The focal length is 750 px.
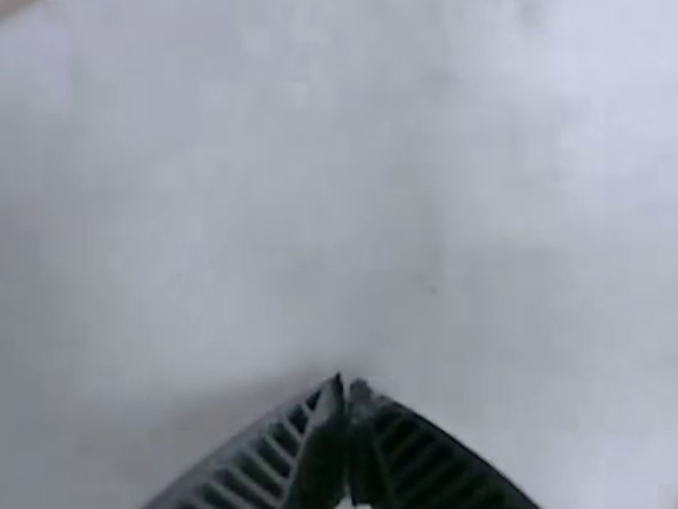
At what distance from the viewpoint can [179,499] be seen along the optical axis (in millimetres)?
98

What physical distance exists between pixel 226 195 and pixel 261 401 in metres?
0.04

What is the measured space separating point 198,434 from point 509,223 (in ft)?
0.22

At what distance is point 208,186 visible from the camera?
12.6 cm

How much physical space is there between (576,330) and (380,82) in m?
0.05

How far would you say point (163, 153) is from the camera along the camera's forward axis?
0.12 meters

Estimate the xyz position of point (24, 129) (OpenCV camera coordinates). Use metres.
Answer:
(-0.051, -0.020, 0.128)

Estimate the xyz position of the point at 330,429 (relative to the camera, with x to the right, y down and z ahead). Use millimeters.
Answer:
(-1, 27, 116)

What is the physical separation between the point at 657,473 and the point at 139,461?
9.2cm

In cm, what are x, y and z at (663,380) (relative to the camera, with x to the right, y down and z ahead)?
(5.4, 2.1, 12.2)

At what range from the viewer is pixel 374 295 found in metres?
0.13

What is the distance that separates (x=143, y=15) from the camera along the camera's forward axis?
0.12 m

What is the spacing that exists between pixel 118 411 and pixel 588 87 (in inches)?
3.85

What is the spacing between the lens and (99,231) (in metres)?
0.13

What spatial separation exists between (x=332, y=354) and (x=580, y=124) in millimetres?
55

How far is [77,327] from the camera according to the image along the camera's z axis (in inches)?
5.37

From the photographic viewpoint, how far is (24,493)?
0.484 ft

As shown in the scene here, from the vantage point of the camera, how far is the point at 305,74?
0.388 ft
